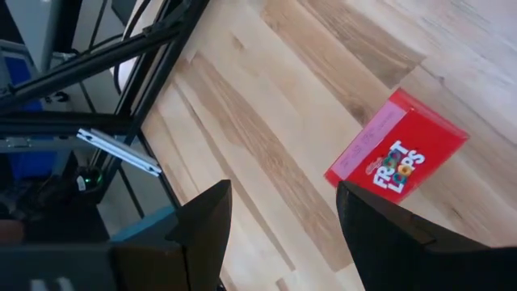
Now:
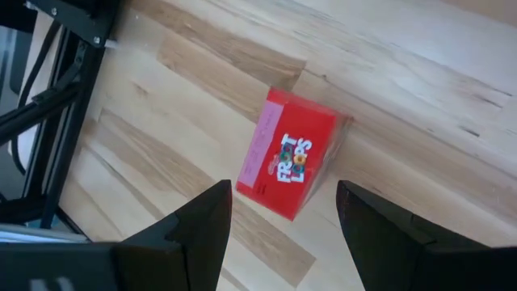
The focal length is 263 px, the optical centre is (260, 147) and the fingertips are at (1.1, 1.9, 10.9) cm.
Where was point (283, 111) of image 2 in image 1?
[404, 118]
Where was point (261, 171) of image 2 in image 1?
[358, 168]
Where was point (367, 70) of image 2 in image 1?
[499, 84]
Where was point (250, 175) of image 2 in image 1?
[344, 168]
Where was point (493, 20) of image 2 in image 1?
out of view
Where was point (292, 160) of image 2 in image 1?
[395, 168]
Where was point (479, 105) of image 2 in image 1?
out of view
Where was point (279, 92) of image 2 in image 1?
[406, 94]
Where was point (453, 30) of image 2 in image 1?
out of view
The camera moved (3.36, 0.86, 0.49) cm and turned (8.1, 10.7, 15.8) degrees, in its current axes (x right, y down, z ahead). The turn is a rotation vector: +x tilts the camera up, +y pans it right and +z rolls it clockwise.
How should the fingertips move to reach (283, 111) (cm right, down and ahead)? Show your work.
Same point in image 1: (404, 118)
Lens distortion: small
Corrected for the turn = (404, 118) rotated by (-8.1, -10.7, -15.8) degrees = (337, 127)
Disparity in x = 337 - 283 = 54 px
Pixels from centre = 337 - 260 = 77 px
Depth = (focal length * move right - pixels from centre * move ahead) / disparity = (263 * 3.36 - 77 * 0.49) / 54 = (883.68 - 37.73) / 54 = 845.95 / 54 = 15.7 cm
Right of the camera = (x - centre x) * depth / focal length = (283 - 260) * 15.7 / 263 = 1.4 cm
Down from the camera = (y - centre y) * depth / focal length = (111 - 147) * 15.7 / 263 = -2.1 cm
Offset = (right, down, depth) - fingertips = (1.4, -2.1, 15.7) - (1.1, 1.9, 10.9) = (0.3, -4.0, 4.8) cm
Would closing now pinch that exact spot? no
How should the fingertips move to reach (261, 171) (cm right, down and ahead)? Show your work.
Same point in image 1: (358, 168)
Lens distortion: small
Corrected for the turn = (358, 168) rotated by (-8.1, -10.7, -15.8) degrees = (313, 183)
Disparity in x = 313 - 261 = 52 px
Pixels from centre = 313 - 260 = 53 px
Depth = (focal length * move right - pixels from centre * move ahead) / disparity = (263 * 3.36 - 53 * 0.49) / 52 = (883.68 - 25.97) / 52 = 857.71 / 52 = 16.5 cm
Right of the camera = (x - centre x) * depth / focal length = (261 - 260) * 16.5 / 263 = 0.1 cm
Down from the camera = (y - centre y) * depth / focal length = (171 - 147) * 16.5 / 263 = 1.5 cm
Offset = (right, down, depth) - fingertips = (0.1, 1.5, 16.5) - (1.1, 1.9, 10.9) = (-1.0, -0.4, 5.6) cm
Would closing now pinch that exact spot? no
